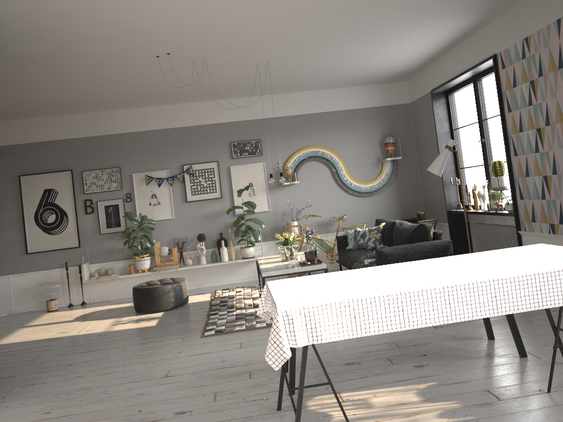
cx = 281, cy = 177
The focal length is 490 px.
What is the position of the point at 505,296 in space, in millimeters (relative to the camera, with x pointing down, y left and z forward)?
(578, -1091, 2369)

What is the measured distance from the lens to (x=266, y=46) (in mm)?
5470

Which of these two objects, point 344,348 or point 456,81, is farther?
point 456,81

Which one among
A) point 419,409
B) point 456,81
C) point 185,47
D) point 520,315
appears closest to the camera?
point 419,409

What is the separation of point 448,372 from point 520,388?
18.7 inches

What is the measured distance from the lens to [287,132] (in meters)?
8.09

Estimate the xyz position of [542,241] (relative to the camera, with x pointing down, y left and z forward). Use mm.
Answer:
(668, -2739, 5096)

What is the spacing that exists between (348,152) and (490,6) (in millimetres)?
3569

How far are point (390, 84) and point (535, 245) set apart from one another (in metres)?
5.47

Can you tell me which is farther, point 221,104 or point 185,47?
point 221,104

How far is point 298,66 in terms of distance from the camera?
6.50 metres

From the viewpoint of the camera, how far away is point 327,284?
273cm

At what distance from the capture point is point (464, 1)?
4.82 metres

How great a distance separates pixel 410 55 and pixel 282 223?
3.28 meters

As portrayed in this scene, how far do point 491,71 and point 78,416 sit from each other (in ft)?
18.6

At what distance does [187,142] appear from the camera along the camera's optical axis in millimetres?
7926

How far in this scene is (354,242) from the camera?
7.21 m

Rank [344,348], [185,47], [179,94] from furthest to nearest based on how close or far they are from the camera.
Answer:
[179,94], [185,47], [344,348]

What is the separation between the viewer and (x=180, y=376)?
3.82 meters

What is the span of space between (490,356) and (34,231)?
22.3 ft

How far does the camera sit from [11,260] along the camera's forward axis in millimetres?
7589

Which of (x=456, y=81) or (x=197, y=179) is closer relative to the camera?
(x=456, y=81)

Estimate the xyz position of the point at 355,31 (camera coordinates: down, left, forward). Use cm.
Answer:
(-160, -81, 531)
